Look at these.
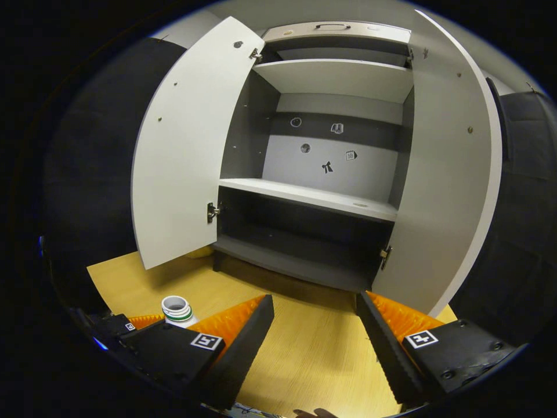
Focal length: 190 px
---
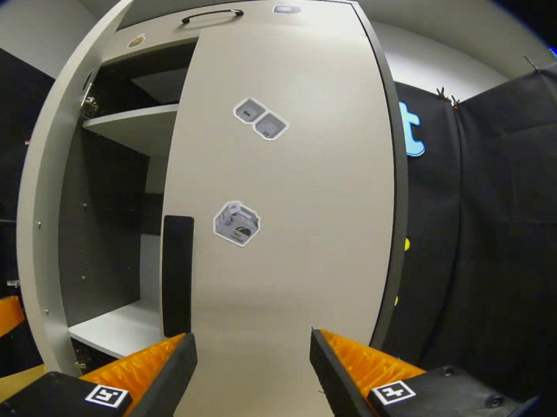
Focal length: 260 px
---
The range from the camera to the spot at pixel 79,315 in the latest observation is 0.313 m.
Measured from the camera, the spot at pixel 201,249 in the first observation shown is 0.578 m away.
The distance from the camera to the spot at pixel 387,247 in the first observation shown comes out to 0.360 m.
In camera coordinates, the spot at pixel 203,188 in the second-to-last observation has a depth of 0.454 m.
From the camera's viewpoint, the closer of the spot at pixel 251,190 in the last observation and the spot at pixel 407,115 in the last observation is the spot at pixel 251,190 in the last observation.
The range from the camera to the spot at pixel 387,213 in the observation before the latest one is 0.351 m.
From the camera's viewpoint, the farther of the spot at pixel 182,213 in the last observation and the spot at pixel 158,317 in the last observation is the spot at pixel 158,317 in the last observation.
